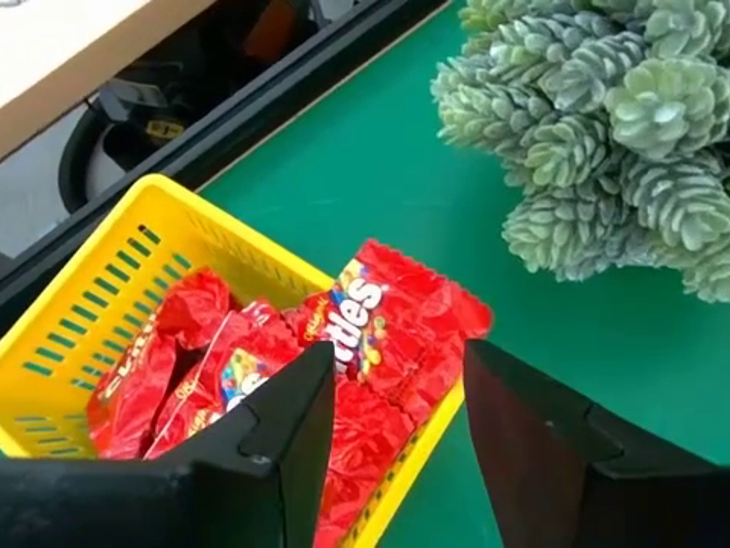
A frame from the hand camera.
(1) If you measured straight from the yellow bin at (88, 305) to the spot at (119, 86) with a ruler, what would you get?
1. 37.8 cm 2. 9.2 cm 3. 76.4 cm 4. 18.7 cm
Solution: 3
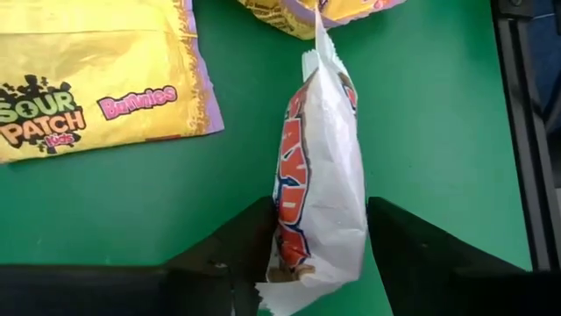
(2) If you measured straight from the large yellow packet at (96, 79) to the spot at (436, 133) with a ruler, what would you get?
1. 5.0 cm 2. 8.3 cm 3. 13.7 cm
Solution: 3
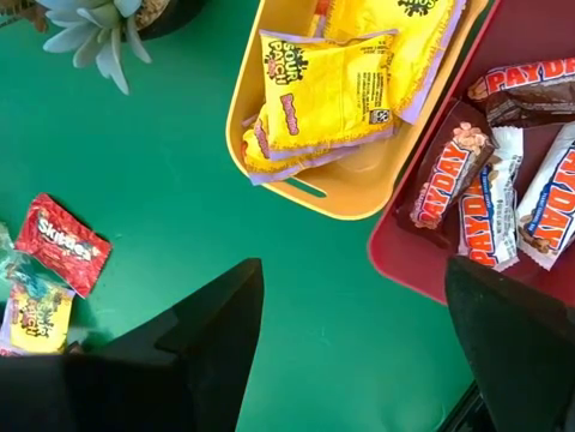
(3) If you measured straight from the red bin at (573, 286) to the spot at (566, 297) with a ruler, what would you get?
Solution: 0.8 cm
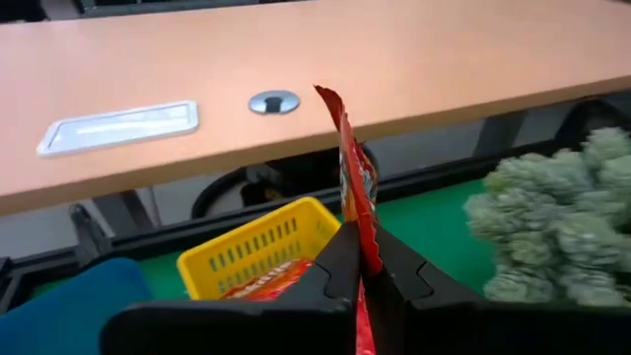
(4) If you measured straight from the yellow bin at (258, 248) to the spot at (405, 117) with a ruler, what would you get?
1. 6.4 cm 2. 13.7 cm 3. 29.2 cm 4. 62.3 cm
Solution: 3
